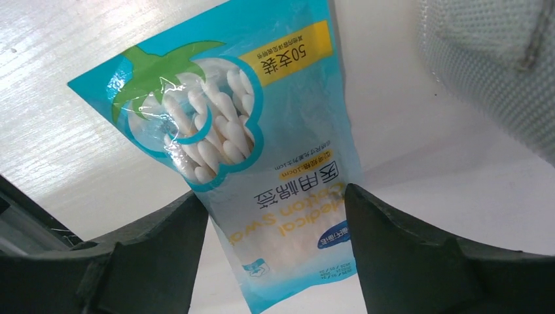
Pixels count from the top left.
<question>Find the depth of the blue swab packet @ (249,150). [mm] Return JSON.</question>
<answer>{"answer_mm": 109}</answer>
<question>Between pixel (212,86) and pixel (429,144), what's closest to the camera? Return JSON.</question>
<answer>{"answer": "pixel (212,86)"}</answer>
<question>Relative to the camera, is pixel (397,224) farther off than pixel (315,256)? Return JSON.</question>
<answer>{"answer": false}</answer>
<question>Relative to the camera, is pixel (419,247) farther off than pixel (120,163)? Return JSON.</question>
<answer>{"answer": false}</answer>
<question>Along the viewing direction, how far away is pixel (170,244), in mm? Return JSON.</question>
<answer>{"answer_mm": 94}</answer>
<question>What is the direct line distance between pixel (120,163) and the blue swab packet @ (249,150), in mm? Return JSON.</question>
<answer>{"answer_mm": 73}</answer>
<question>Using depth, how far is pixel (419,247) from pixel (315,256), in mm? Return JSON.</question>
<answer>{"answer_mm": 81}</answer>
